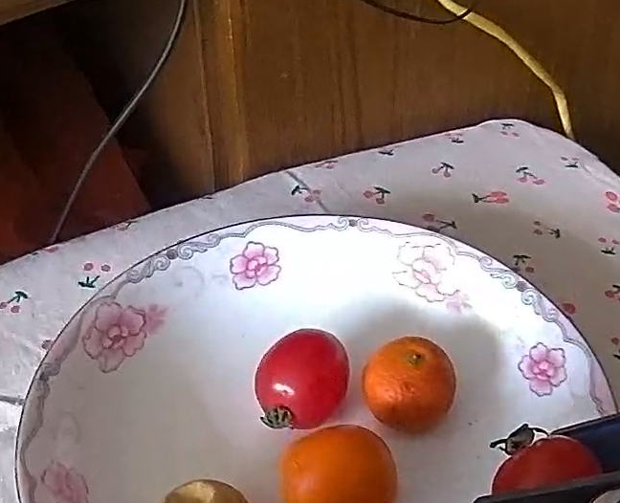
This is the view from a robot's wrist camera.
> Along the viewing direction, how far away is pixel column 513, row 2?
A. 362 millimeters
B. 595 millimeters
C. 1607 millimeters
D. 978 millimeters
A. 362 millimeters
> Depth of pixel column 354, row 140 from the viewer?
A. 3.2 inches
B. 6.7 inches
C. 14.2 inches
C. 14.2 inches
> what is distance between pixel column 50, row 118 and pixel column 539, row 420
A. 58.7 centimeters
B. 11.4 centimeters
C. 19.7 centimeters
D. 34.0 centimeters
D. 34.0 centimeters
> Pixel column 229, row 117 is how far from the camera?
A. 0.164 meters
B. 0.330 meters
B. 0.330 meters
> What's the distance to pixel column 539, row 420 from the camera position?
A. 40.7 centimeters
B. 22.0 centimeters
B. 22.0 centimeters
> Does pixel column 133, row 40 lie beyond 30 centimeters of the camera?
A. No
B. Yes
B. Yes
